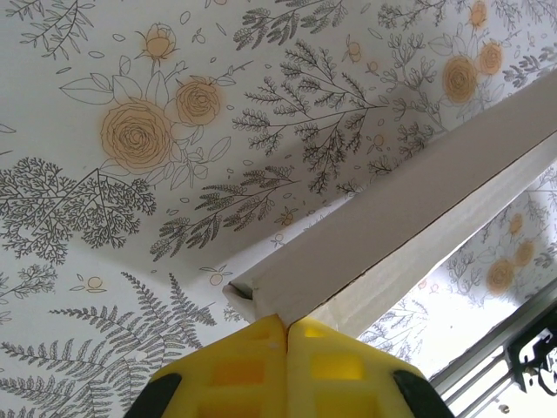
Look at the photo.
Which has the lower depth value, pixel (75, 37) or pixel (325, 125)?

Pixel (75, 37) is closer.

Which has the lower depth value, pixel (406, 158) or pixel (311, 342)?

Pixel (311, 342) is closer.

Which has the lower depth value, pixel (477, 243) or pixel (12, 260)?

Pixel (12, 260) is closer.

